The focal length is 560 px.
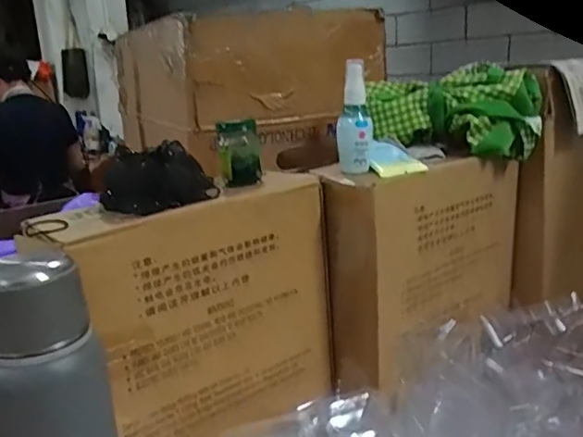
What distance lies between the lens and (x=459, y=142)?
2.375 feet

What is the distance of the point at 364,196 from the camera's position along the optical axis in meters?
0.57

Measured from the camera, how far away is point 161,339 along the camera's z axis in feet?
1.69

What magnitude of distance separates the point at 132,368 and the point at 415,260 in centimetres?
32.0

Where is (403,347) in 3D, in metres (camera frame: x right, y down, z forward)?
(0.126, 0.146, 0.636)

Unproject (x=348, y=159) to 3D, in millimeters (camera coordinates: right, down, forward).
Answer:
(63, -65, 619)

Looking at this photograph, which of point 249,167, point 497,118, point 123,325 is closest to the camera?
point 123,325

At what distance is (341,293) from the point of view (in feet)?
2.07

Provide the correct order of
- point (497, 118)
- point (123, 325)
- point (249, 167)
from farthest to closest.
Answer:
point (497, 118) > point (249, 167) > point (123, 325)

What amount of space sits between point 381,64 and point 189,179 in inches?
18.07

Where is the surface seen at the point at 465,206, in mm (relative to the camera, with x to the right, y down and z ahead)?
(211, -14, 681)

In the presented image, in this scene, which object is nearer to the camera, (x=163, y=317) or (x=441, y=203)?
(x=163, y=317)

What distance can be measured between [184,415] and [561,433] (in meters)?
0.36

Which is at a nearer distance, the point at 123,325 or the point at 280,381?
the point at 123,325

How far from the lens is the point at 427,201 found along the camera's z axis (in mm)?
627

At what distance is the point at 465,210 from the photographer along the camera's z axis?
681 mm

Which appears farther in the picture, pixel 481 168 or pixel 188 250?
pixel 481 168

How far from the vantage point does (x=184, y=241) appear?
1.679 feet

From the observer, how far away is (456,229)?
675mm

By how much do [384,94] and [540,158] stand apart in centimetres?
21.5

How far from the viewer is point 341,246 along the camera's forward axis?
61.0 cm

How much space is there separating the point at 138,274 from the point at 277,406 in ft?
0.76

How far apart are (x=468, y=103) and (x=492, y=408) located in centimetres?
35.2
